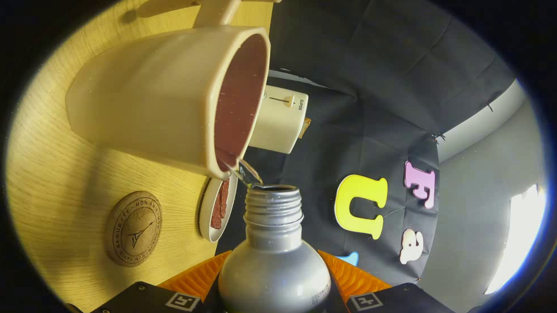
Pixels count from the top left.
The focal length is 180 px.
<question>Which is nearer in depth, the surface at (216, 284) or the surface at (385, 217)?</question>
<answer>Closer: the surface at (216, 284)</answer>
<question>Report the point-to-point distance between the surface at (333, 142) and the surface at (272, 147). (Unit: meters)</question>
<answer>Around 0.438 m, point to point.</answer>
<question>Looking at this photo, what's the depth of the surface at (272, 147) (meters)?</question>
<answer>Around 0.514 m.</answer>
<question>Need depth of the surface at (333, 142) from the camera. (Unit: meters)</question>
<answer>I'd say 0.850 m.</answer>
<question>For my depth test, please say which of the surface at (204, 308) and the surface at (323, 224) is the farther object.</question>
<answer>It would be the surface at (323, 224).</answer>
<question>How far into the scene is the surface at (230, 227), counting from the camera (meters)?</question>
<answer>Maybe 0.618 m.</answer>
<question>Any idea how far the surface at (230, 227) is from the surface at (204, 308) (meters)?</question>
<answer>I get 0.626 m.</answer>
